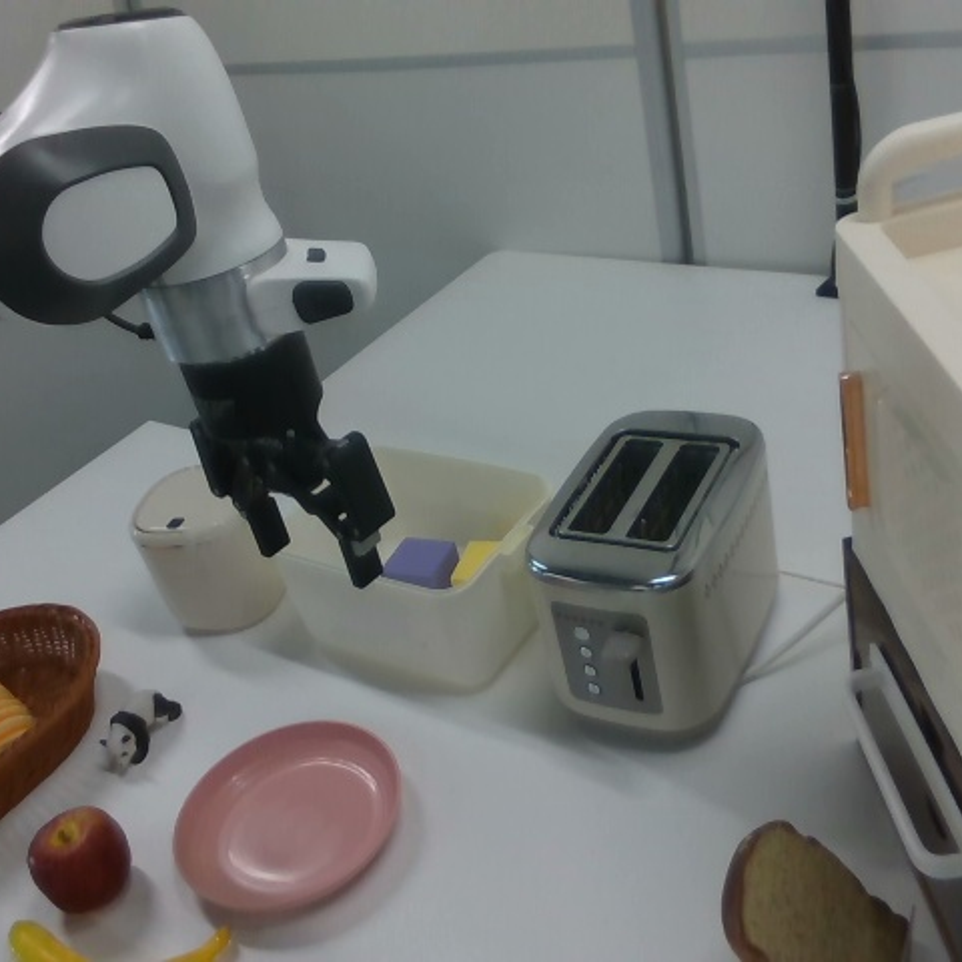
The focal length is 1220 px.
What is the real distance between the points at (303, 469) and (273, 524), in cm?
10.3
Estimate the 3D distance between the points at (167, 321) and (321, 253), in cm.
9.4
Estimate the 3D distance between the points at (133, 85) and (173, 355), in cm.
15.0
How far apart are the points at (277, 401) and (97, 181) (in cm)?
17.1
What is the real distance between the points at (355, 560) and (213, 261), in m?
0.203
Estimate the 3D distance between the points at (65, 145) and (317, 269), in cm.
14.9
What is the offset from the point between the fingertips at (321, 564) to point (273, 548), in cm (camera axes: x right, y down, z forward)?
-3.5, -0.9, 2.5
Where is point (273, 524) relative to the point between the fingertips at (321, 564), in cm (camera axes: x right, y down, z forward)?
-3.4, -2.5, 2.1
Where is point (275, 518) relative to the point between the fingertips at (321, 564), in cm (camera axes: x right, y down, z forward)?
-3.3, -2.9, 2.2
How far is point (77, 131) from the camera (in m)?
0.577
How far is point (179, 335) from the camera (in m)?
0.666
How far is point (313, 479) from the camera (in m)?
0.728
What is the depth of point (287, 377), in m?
0.694
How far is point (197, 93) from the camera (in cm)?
61.3
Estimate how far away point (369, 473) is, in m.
0.708
